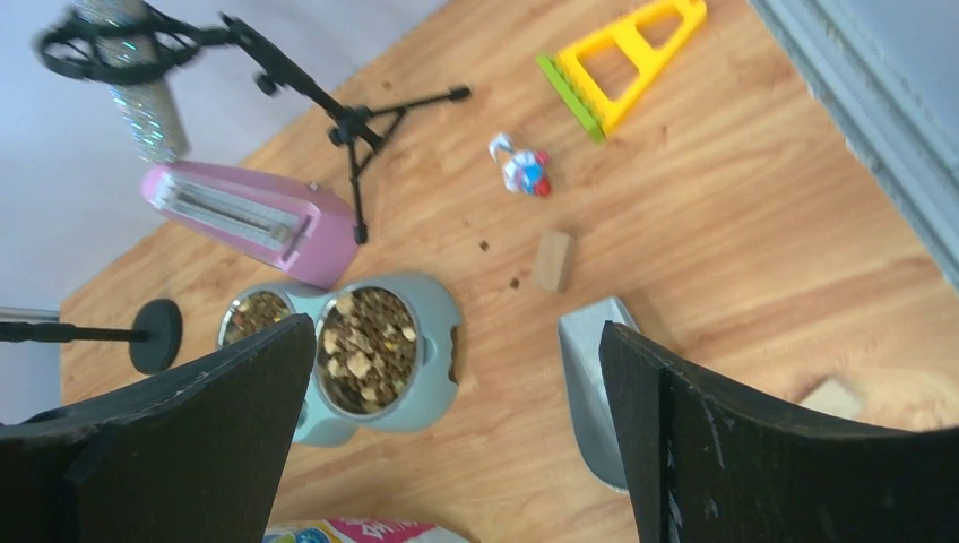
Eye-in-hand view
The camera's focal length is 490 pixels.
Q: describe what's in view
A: Two dark gripper fingers over a wood-look surface with a light blue double bowl of brown bits, a pink wedge-shaped item, a small black tripod, a yellow and green tool, a small figurine, a grey object and tan blocks.
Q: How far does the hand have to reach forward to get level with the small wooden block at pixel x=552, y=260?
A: About 18.7 cm.
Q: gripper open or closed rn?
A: Open, fingers apart
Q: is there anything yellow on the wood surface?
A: Yes, there's a yellow tool with a green edge near the top.
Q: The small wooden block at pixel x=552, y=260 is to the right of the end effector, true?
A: Yes.
